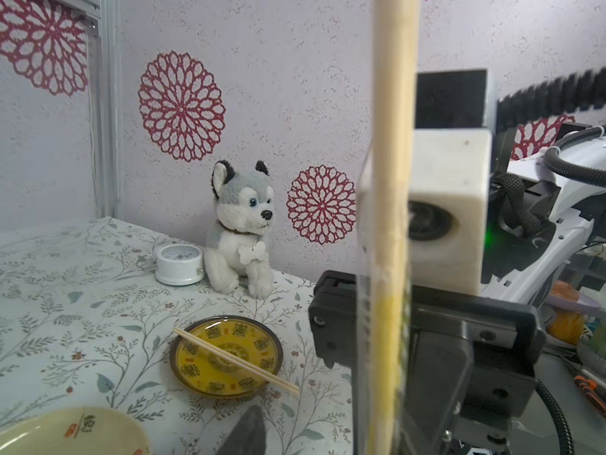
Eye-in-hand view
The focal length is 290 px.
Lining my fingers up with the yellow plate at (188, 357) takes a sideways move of twenty centimetres left.
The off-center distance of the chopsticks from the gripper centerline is thirteen centimetres left.
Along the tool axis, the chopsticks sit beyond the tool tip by twenty-three centimetres.
